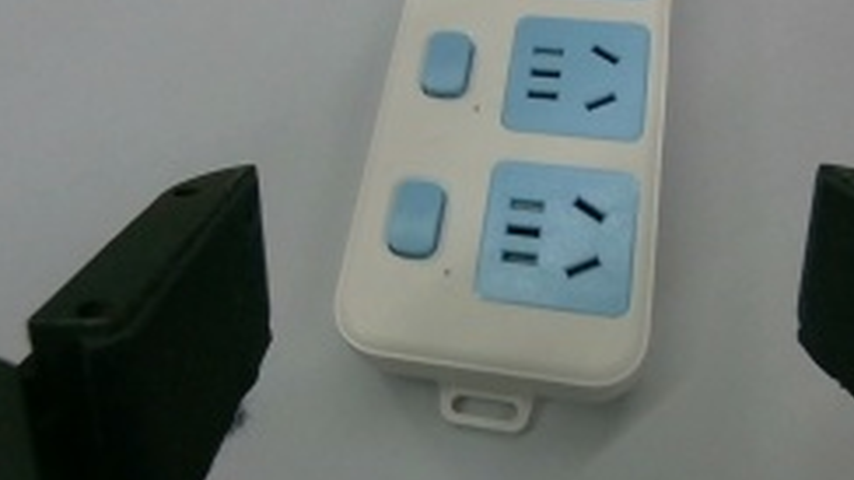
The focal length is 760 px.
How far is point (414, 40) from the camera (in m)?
0.20
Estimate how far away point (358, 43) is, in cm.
23.8
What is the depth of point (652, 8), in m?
0.20
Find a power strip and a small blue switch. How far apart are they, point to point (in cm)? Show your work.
Power strip: at (495, 289), depth ≈ 17.0 cm
Small blue switch: at (418, 215), depth ≈ 17.6 cm
Offset across the image ≈ 2.4 cm
Depth offset = 17.6 − 17.0 = 0.6 cm
Straight-line distance = √(offset across the image² + depth offset²) = √(2.4² + 0.6²) = 2.5 cm
